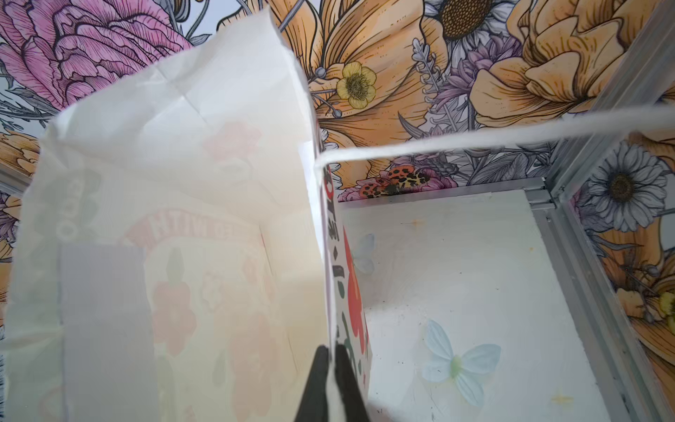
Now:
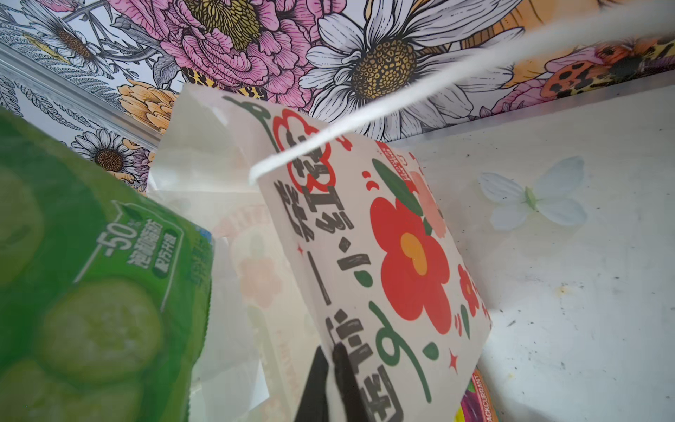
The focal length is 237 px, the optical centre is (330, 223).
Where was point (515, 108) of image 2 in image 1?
[349, 199]
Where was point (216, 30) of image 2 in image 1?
hidden
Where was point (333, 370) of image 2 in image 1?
on the gripper
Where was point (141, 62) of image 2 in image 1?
[33, 121]
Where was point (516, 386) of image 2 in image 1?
hidden
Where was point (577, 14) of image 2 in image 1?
[361, 164]
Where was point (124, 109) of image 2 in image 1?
out of view
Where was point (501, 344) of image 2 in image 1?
hidden
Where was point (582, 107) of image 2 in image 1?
[375, 206]
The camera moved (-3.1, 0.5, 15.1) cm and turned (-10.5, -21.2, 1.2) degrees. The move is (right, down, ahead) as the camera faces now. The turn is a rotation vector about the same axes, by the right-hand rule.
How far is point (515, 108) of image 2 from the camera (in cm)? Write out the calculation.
In image 1: (349, 199)
Lens distortion: small
Without the rotation = (349, 199) rotated by (10.5, 21.2, -1.2) degrees = (446, 147)
Parallax in x = 446 - 515 = -69 px
Pixels from centre = 446 - 330 = 116 px
Depth = (focal length × move right - pixels from centre × move ahead) / parallax = (237 × (-3.1) - 116 × 15.1) / (-69) = (-734.7 - 1751.6) / (-69) = -2486.3 / (-69) = 36.0 cm
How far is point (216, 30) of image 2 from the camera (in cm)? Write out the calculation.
In image 1: hidden, so can't triangulate
Estimated depth ≈ 34.0 cm
